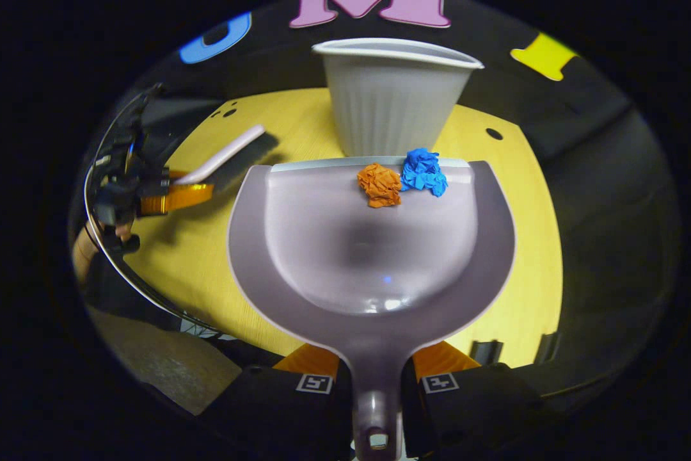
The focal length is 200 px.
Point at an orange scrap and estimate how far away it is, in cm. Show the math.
Pixel: (377, 178)
Edges: (362, 188), (399, 181)
Size in the image = √((399 - 362)² + (188 - 181)²) = 38 px
True size ≈ 3.1 cm
Distance = focal length · true size / size in the image = 200 · 3.1 / 38 = 16.3 cm
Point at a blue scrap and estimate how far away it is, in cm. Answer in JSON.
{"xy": [423, 177], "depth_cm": 15.9}
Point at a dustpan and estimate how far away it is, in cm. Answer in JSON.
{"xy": [368, 279], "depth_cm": 15.1}
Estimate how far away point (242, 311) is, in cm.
23.6
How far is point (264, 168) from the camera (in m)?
0.167
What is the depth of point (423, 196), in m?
0.166
